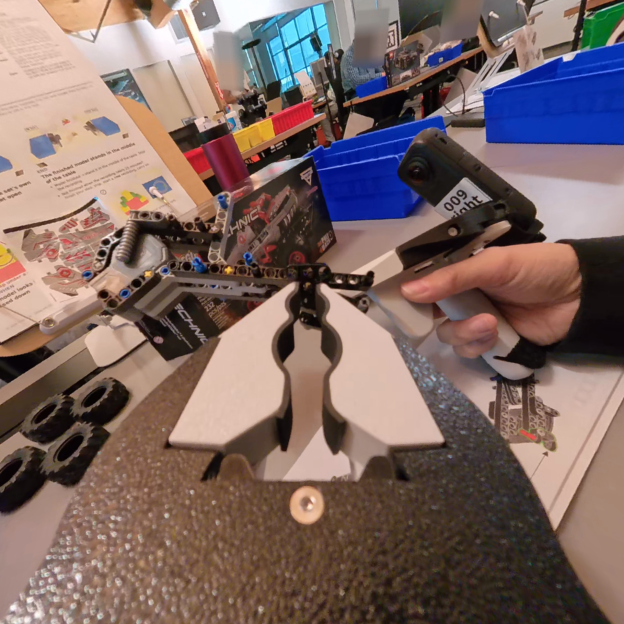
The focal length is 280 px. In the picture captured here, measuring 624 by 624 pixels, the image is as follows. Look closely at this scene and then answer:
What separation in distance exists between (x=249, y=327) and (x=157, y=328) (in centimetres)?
29.3

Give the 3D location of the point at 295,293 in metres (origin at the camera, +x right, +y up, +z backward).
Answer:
(-0.008, 0.008, -0.124)

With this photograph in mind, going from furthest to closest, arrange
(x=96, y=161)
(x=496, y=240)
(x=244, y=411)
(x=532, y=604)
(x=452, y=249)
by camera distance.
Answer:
(x=96, y=161) → (x=496, y=240) → (x=452, y=249) → (x=244, y=411) → (x=532, y=604)

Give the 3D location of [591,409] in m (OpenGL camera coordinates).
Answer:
(0.183, -0.064, -0.182)

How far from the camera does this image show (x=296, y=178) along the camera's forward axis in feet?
1.281

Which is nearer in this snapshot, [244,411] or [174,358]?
[244,411]

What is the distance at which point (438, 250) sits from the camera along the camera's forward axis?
179 millimetres

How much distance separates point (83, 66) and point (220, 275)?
0.455 m

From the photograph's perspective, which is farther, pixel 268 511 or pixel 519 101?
pixel 519 101

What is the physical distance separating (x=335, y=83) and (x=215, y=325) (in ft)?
12.083

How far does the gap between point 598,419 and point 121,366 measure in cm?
51.0

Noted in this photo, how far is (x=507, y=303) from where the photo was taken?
7.80 inches

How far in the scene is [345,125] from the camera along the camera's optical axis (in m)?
3.382

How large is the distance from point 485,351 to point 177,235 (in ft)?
0.734

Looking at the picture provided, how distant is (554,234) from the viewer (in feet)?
1.069

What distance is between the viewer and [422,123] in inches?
21.13

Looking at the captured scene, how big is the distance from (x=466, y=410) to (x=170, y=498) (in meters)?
0.071

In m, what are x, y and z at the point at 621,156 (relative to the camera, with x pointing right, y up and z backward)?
(0.457, 0.231, -0.418)

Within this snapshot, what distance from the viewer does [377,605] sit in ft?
0.128

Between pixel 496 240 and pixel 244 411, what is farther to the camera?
pixel 496 240

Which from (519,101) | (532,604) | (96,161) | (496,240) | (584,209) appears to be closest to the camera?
(532,604)

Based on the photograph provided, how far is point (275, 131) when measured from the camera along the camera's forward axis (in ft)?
6.256

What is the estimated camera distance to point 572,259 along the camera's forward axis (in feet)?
0.578
